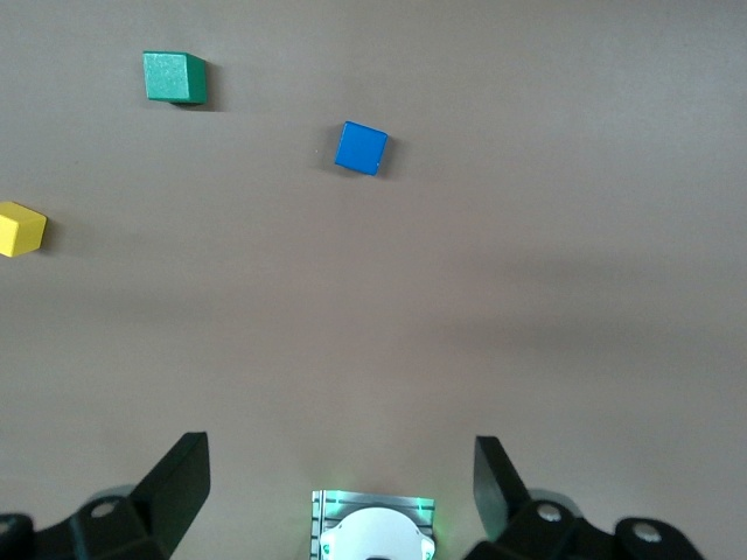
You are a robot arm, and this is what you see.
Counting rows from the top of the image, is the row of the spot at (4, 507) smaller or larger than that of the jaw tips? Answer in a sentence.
The row number is larger for the spot at (4, 507).
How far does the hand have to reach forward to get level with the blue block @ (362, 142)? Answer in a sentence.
In the pointing direction, the distance still to close between the jaws and the blue block @ (362, 142) is 37 cm.
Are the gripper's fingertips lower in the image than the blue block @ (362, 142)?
Yes.
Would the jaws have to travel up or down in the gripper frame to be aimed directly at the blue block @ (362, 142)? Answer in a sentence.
In the tool frame, the vertical direction toward the blue block @ (362, 142) is up.
